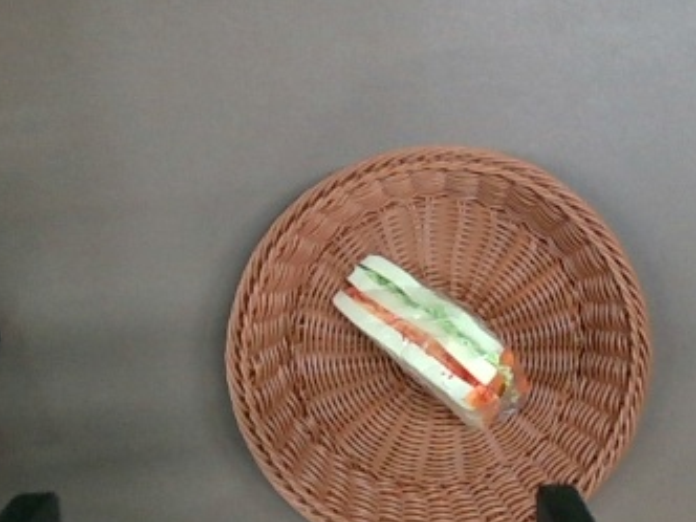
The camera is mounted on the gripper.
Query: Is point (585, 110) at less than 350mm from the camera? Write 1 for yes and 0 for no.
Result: 0
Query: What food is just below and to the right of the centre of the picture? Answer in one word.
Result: Sandwich
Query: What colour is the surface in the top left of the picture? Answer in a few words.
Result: Plain grey
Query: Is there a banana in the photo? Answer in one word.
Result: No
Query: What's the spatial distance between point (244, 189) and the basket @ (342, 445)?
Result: 204mm
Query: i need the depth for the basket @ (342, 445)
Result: 616mm
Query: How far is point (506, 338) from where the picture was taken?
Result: 593mm
